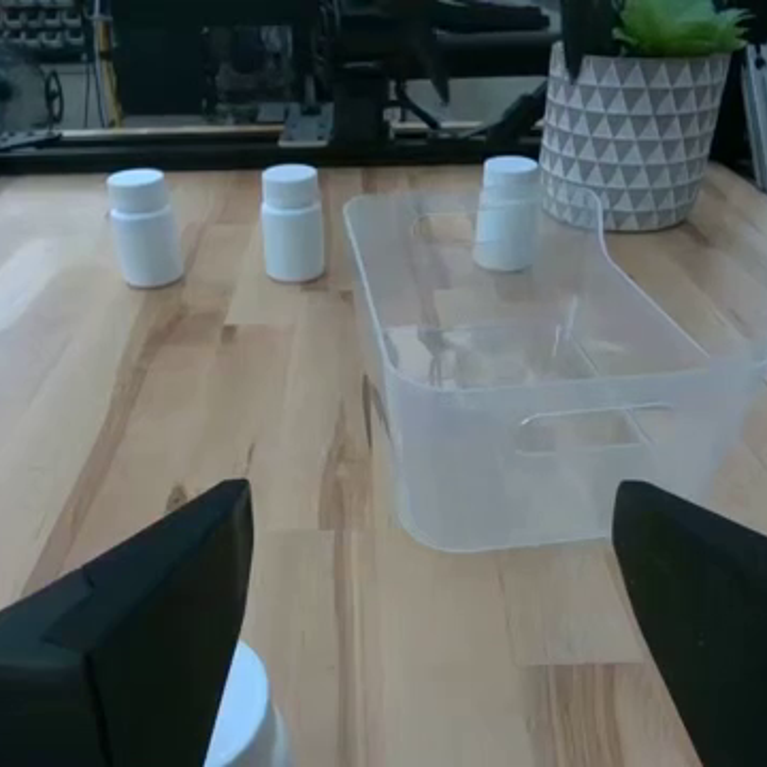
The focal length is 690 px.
If a tape measure were stretched from the bottle at (290, 211) to the potted plant, which way would it unroll in the image, left or right?
a: left
b: right
Answer: b: right
To crop away whatever lies beyond the potted plant, on the side opposite the bottle at (290, 211), which edge of the image would you trim, right or left?
a: right
b: left
Answer: a: right
Printing this photo line by line beginning at the top, would the potted plant start printing earlier than the bottle at (290, 211)?
a: no
b: yes
Answer: b: yes
